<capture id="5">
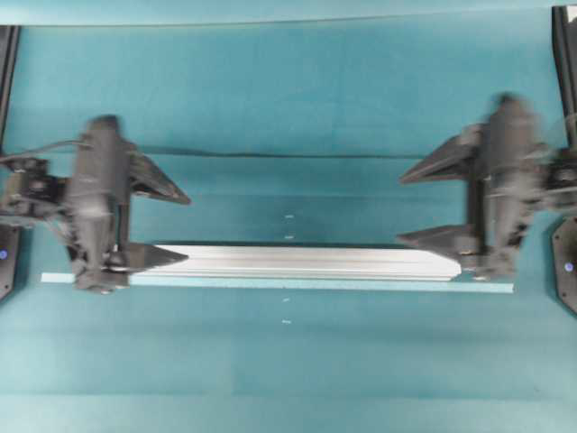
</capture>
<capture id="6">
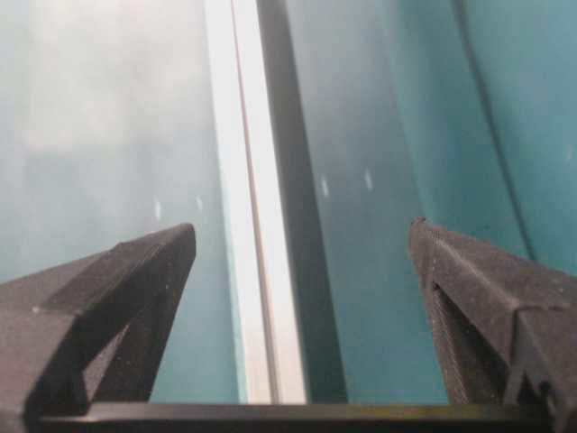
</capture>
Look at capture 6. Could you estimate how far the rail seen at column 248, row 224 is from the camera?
33.2 cm

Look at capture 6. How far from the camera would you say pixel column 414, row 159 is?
39.5 cm

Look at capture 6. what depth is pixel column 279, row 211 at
32.8 cm

